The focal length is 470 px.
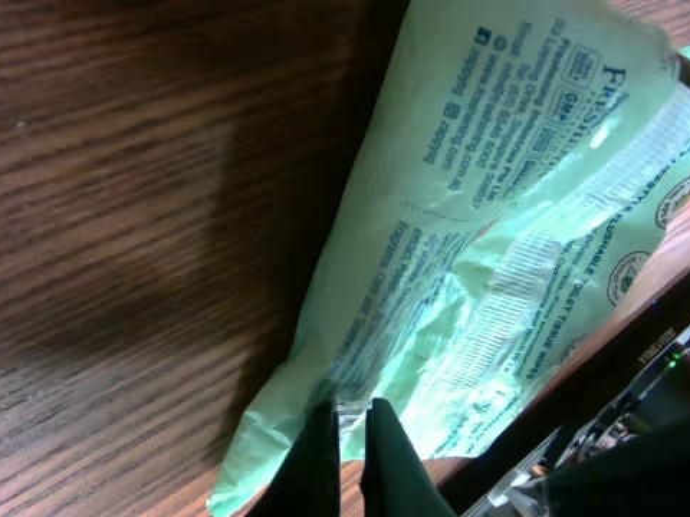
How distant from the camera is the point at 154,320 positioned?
0.075 meters

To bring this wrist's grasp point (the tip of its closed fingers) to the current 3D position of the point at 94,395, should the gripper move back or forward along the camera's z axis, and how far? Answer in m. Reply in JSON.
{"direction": "back", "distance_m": 0.018}

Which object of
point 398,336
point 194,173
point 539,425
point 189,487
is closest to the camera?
point 194,173

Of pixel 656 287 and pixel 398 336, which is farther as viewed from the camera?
pixel 656 287

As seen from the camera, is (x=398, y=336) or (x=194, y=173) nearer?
(x=194, y=173)

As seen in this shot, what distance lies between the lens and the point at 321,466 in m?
0.067

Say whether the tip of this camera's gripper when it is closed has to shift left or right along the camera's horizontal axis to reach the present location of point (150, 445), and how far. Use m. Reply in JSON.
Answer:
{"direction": "left", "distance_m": 0.040}

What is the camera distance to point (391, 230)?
0.250ft

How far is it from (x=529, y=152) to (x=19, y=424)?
0.088 m

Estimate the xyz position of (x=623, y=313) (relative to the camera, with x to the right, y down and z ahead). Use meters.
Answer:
(0.189, 0.038, 0.311)

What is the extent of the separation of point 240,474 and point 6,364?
2.22 inches

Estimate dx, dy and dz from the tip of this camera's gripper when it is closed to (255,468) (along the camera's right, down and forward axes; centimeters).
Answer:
(-2.1, 1.2, 0.6)

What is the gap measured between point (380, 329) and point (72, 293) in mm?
49

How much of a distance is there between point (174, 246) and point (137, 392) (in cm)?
3.1

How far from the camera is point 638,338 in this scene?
340 mm

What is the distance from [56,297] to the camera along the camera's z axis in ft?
0.208

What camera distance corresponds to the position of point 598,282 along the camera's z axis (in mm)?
94

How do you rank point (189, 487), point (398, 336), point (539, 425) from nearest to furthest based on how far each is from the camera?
point (398, 336), point (189, 487), point (539, 425)

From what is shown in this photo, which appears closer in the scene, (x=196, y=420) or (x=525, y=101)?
(x=525, y=101)

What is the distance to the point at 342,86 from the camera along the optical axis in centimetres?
7.1

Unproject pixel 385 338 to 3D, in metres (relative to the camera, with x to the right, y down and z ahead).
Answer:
(0.008, 0.015, 0.087)

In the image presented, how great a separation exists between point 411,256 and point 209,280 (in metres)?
0.034

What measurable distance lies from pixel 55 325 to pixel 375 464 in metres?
0.049

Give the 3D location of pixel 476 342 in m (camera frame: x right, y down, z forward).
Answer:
(0.028, 0.018, 0.097)

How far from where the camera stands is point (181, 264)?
0.072 m

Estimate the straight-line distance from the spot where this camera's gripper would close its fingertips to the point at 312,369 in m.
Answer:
0.016

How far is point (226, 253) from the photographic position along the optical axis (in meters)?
0.076
